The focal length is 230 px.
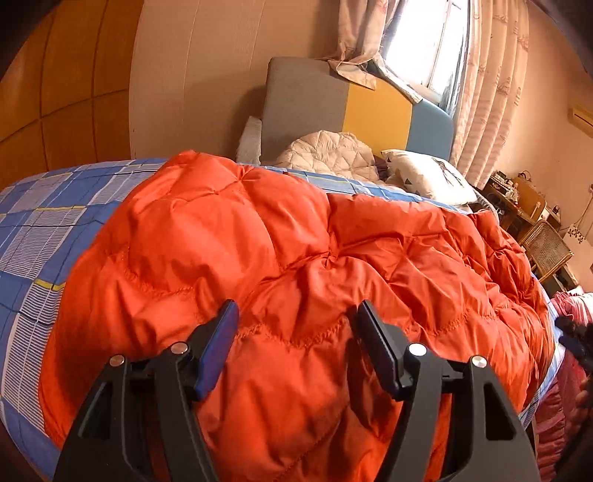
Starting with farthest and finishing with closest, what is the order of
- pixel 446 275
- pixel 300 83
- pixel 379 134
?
pixel 379 134
pixel 300 83
pixel 446 275

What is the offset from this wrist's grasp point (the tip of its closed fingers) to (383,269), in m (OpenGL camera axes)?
(0.062, 0.020, -0.023)

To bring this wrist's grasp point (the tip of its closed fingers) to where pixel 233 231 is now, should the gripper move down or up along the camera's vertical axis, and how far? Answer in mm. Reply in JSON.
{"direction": "up", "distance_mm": 45}

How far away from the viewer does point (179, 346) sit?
70 mm

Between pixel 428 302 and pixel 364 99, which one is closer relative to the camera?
pixel 428 302

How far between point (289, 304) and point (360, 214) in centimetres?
10.7

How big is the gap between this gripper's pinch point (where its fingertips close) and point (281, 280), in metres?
0.020

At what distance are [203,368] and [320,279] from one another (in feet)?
0.281

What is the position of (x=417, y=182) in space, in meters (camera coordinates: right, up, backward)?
(0.458, 0.254, -0.757)

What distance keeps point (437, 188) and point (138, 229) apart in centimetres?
91.4

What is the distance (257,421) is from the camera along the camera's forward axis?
2.80 inches

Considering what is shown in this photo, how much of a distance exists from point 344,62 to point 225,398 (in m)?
1.234

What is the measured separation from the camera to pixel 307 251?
0.514ft

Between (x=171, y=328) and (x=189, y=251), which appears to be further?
(x=189, y=251)

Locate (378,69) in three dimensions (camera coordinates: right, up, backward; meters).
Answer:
(0.429, 0.947, -0.867)

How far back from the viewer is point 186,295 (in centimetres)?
10.9

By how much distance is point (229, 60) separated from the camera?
913 mm

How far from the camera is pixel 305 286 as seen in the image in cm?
12.9

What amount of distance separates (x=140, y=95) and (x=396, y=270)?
163.4 centimetres

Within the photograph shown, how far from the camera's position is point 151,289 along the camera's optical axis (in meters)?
0.103

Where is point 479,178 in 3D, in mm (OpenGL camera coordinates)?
(1374, 534, -1251)

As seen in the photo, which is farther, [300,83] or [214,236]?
[300,83]

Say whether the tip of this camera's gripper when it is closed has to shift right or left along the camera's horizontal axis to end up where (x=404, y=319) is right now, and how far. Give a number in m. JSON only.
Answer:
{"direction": "right", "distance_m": 0.064}

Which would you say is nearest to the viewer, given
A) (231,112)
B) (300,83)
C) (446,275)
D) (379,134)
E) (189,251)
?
(189,251)

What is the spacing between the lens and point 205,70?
928 millimetres

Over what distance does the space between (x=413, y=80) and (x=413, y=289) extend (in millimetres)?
1644

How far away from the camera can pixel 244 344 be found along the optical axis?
10.1 centimetres
